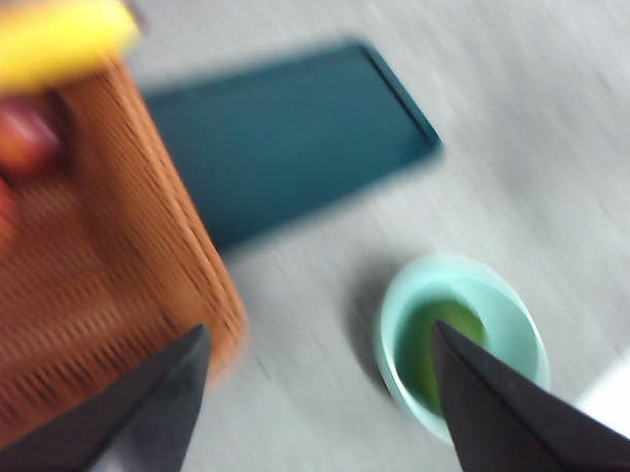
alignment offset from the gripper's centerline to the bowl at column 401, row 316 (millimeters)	right: 57; down: 113
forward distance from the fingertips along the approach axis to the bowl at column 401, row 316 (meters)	0.193
